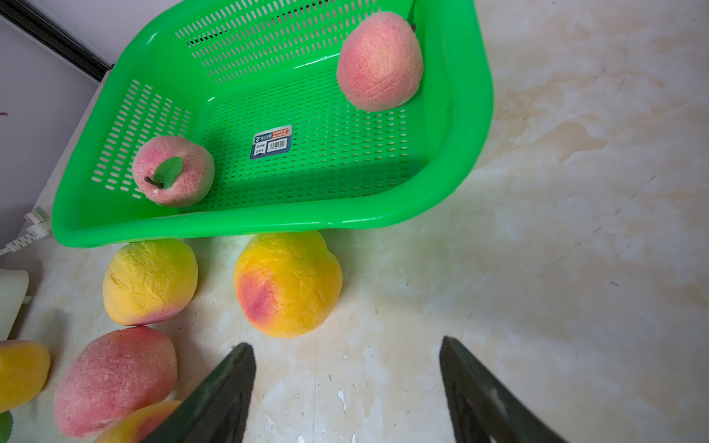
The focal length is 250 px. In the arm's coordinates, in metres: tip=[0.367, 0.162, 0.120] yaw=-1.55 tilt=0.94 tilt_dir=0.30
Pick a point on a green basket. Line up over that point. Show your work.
Green basket: at (227, 68)
Spot straight below the gripper: (397, 346)
Gap right in the image ≈ -0.196 m
Gap up in the image ≈ 0.309 m
Image right, in the arm's axes = (cos(yaw), sin(yaw)) = (cos(-1.55), sin(-1.55)) = (0.021, -1.000)
Image up, in the arm's axes = (-sin(yaw), cos(yaw)) = (1.000, 0.021)
Move = gap right × image right + gap up × image up = -0.196 × (0.021, -1.000) + 0.309 × (1.000, 0.021) = (0.305, 0.202) m
New position = tip + move = (0.367, 0.162) + (0.305, 0.202) = (0.672, 0.364) m
Length of the move = √(0.305² + 0.202²) = 0.366 m
Lined up already (within 0.02 m)? 0.366 ≥ 0.02, so no
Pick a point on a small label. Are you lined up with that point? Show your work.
Small label: at (271, 142)
Spot straight below the gripper: (397, 346)
Gap right in the image ≈ -0.134 m
Gap up in the image ≈ 0.204 m
Image right, in the arm's axes = (cos(yaw), sin(yaw)) = (cos(-1.55), sin(-1.55)) = (0.021, -1.000)
Image up, in the arm's axes = (-sin(yaw), cos(yaw)) = (1.000, 0.021)
Move = gap right × image right + gap up × image up = -0.134 × (0.021, -1.000) + 0.204 × (1.000, 0.021) = (0.201, 0.138) m
New position = tip + move = (0.367, 0.162) + (0.201, 0.138) = (0.568, 0.300) m
Length of the move = √(0.201² + 0.138²) = 0.244 m
Lined up (within 0.02 m)? 0.244 ≥ 0.02, so no
